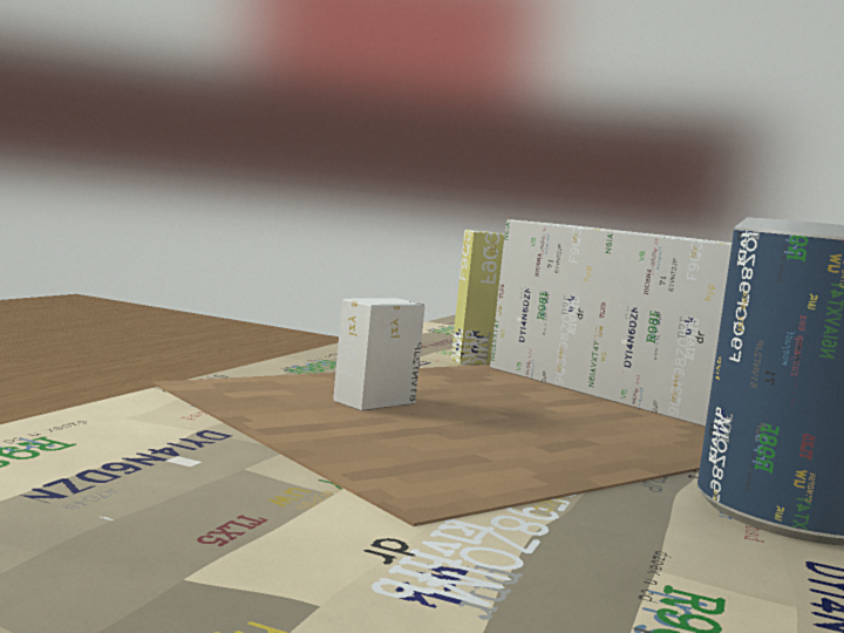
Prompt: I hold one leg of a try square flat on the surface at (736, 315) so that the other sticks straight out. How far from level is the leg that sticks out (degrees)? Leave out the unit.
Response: 0

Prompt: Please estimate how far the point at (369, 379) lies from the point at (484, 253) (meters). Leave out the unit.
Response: 0.18

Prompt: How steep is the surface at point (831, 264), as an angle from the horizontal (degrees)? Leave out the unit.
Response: 90

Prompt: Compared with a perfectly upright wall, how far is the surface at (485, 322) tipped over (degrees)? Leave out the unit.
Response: 0

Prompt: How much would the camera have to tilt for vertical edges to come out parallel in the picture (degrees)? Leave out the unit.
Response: 7

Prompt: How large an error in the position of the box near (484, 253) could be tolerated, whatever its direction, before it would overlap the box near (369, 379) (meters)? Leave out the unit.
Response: 0.13

